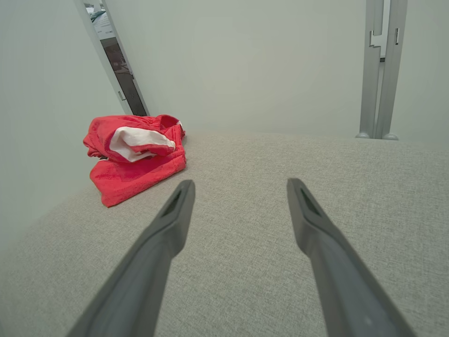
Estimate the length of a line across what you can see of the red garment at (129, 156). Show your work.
True span ≈ 15.9 cm
Opposite edges: (96, 163), (182, 146)
Span in pixels = √((182 − 96)² + (163 − 146)²) = 88 px
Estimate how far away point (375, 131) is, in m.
0.633
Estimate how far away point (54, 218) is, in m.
0.398
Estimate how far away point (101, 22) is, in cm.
95.8
